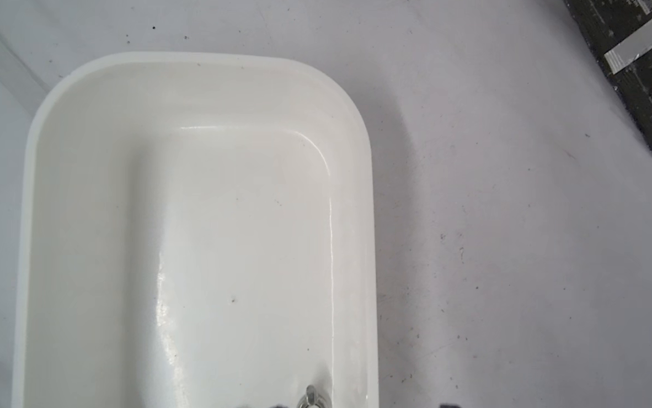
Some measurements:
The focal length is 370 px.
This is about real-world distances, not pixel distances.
spatial distance pixel (52, 177) to pixel (427, 387)	247 millimeters.
deeper object, pixel (229, 84) vs pixel (491, 10)	Pixel (491, 10).
viewer distance to pixel (511, 250)	253 millimeters.
far object pixel (52, 177) vs pixel (132, 148)	Pixel (132, 148).
3D distance between pixel (229, 84) and pixel (511, 250)	215 millimeters.
pixel (303, 404) camera range	235 millimeters.
camera depth of pixel (427, 387)	240 millimeters.
